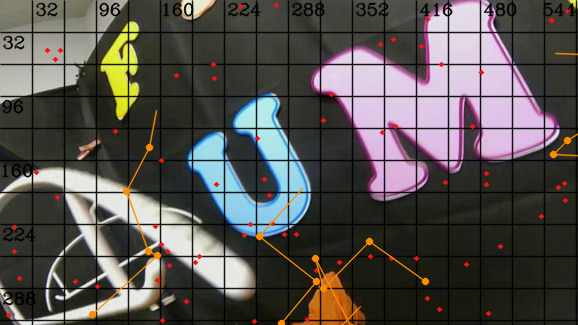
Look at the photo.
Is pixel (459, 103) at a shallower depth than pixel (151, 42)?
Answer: yes
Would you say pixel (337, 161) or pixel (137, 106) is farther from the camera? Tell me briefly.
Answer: I'd go with pixel (137, 106).
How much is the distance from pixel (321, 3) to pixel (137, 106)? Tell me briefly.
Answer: Best guess: 61.1 cm.
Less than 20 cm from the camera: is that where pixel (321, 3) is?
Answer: no
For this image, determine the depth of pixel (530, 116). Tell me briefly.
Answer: I'd estimate 32.9 cm.
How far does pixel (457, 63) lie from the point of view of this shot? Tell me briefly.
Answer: 37.4 cm or so.
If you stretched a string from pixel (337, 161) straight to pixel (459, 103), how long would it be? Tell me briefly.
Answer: Close to 23.6 cm.
